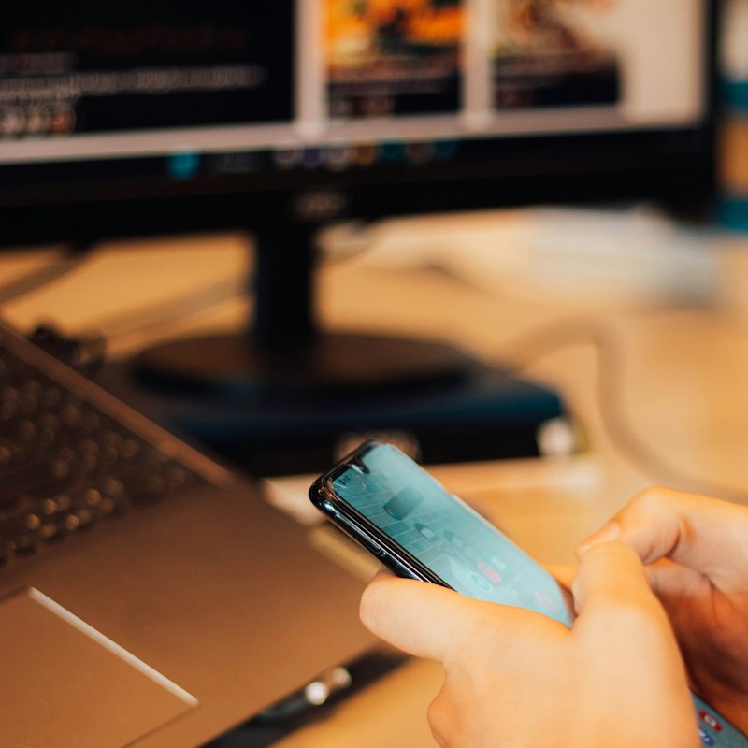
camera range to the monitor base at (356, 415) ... 89.8 centimetres
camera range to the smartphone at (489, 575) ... 63.6 centimetres
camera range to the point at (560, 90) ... 98.2 centimetres
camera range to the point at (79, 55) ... 85.5 centimetres
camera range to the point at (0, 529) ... 68.9 centimetres
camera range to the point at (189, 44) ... 88.0 centimetres
